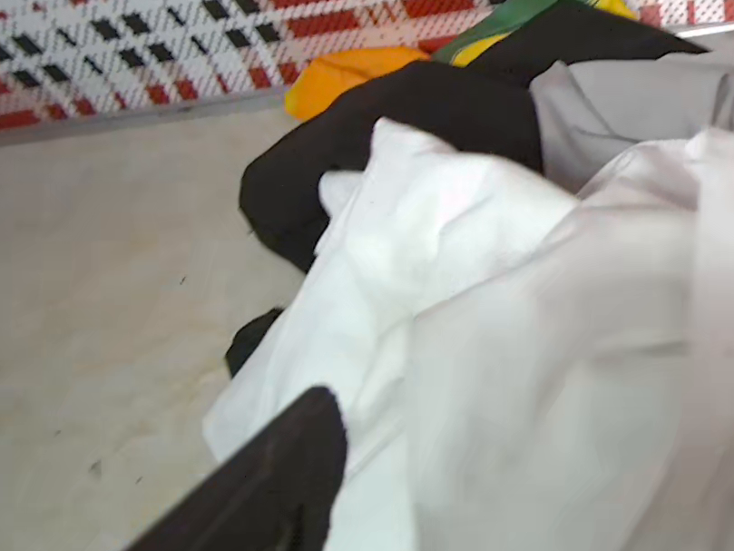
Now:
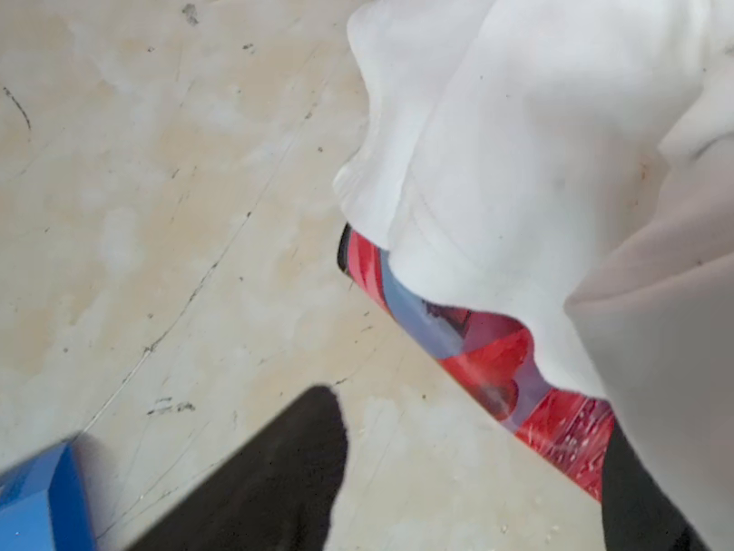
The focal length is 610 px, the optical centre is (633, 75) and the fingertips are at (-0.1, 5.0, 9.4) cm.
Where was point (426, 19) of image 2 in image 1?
[242, 392]
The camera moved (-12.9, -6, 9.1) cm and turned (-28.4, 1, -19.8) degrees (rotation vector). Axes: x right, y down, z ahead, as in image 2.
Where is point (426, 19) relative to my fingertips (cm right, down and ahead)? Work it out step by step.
Same point in image 1: (242, 392)
Lens distortion: small
With the camera's turn undone = (242, 392) rotated by (28.4, -1, 19.8) degrees = (225, -67)
Parallax in x = 225 - 426 = -201 px
Pixels from centre = 225 - 633 = -408 px
Depth = (focal length * move right - pixels from centre * move ahead) / parallax = (610 * (-12.9) - (-408) * 9.1) / (-201) = (-7869 - (-3712.8)) / (-201) = -4156.2 / (-201) = 20.7 cm
Right of the camera = (x - centre x) * depth / focal length = (426 - 633) * 20.7 / 610 = -7.0 cm
Down from the camera = (y - centre y) * depth / focal length = (19 - 75) * 20.7 / 610 = -1.9 cm
Offset = (right, down, depth) - fingertips = (-7.0, -1.9, 20.7) - (-0.1, 5.0, 9.4) = (-6.9, -6.9, 11.3) cm
Between the fingers? no
